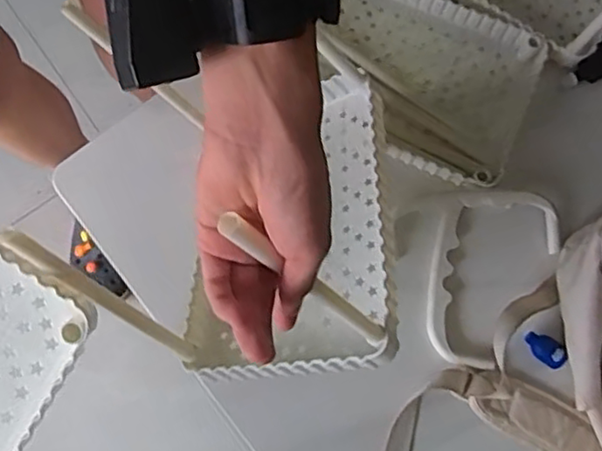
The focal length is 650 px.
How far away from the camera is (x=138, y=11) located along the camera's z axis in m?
0.270

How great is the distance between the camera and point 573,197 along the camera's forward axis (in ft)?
2.453

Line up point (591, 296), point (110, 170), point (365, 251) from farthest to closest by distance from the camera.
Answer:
point (110, 170) > point (591, 296) > point (365, 251)

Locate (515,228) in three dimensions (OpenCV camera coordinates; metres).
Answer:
(0.243, 0.003, 0.756)

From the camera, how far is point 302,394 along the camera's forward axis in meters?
0.689

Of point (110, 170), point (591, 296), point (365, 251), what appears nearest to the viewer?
point (365, 251)

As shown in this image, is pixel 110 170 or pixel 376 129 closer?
pixel 376 129

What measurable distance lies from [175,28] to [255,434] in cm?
49.9

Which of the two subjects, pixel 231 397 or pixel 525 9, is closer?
pixel 231 397

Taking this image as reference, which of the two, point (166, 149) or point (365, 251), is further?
point (166, 149)

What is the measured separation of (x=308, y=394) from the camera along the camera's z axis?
0.690 m

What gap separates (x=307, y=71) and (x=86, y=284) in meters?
0.260

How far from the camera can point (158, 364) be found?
3.509 feet

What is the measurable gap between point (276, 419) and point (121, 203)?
11.42 inches

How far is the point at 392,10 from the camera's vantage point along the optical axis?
781 mm

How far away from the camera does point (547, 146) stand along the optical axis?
76.0cm

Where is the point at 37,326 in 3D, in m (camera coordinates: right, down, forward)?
(-0.195, 0.074, 0.473)

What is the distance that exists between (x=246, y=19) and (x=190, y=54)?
1.15 inches

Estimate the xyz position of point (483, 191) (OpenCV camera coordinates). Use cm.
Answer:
(19.8, -3.7, 71.8)

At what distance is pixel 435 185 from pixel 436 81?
134mm

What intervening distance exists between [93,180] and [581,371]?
557 mm

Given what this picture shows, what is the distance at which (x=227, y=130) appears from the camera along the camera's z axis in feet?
1.013

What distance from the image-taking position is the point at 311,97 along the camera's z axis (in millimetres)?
312
